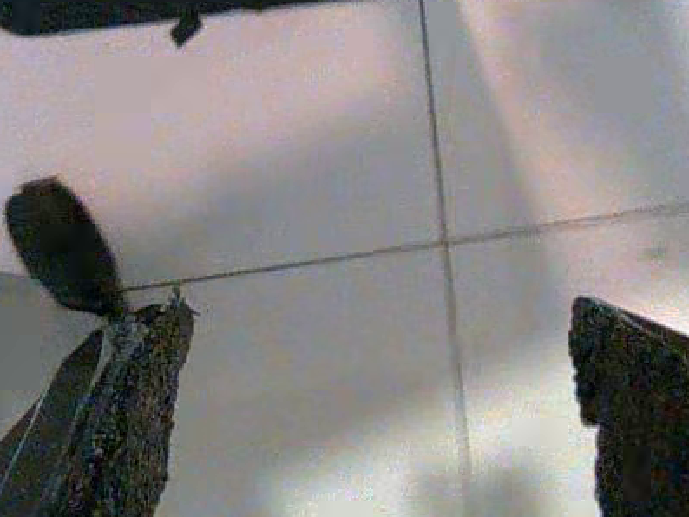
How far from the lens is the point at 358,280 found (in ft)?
2.12

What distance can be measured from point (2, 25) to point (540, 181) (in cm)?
49.0

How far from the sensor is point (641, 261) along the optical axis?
67.0cm

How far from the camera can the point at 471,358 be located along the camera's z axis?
0.67 metres

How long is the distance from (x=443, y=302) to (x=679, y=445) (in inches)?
22.71

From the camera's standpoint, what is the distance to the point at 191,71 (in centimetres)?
60.0

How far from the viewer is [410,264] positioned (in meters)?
0.65

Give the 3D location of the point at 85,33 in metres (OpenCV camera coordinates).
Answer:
(-0.219, -0.190, 0.581)

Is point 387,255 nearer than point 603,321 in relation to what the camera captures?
No

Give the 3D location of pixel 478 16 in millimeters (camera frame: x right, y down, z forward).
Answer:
(119, -216, 625)

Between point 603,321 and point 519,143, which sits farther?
point 519,143

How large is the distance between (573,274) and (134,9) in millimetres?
460

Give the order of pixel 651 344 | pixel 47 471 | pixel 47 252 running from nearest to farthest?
pixel 47 471 < pixel 651 344 < pixel 47 252

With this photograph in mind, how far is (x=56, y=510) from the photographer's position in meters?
0.07

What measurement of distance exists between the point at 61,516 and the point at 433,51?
23.87 inches

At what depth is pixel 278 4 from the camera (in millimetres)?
597

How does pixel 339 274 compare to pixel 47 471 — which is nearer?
pixel 47 471

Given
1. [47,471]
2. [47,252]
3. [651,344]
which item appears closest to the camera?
[47,471]

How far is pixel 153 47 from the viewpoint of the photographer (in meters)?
0.59

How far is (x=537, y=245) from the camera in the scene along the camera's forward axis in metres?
0.66

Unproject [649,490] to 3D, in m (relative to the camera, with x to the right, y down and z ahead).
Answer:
(0.039, 0.029, 0.091)

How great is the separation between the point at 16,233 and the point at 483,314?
0.42 m
